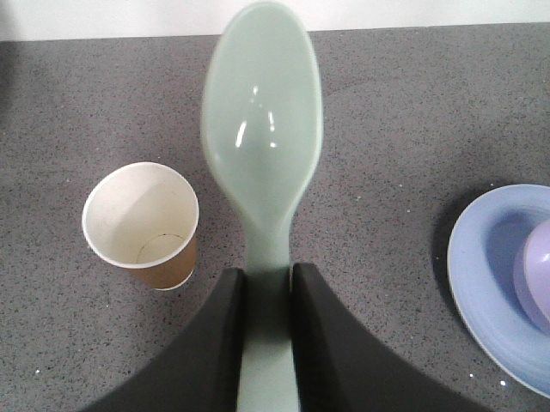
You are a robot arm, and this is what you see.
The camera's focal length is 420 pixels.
how much deeper in the frame is the spot at pixel (521, 48) than the spot at pixel (419, 310) About 7.5 inches
which one is more distant the spot at pixel (355, 375) or the spot at pixel (224, 306) The spot at pixel (224, 306)
camera distance: the spot at pixel (477, 248) less than the spot at pixel (296, 199)? True or false? False
the camera and the spot at pixel (368, 230) more than 10 inches apart? True or false? True
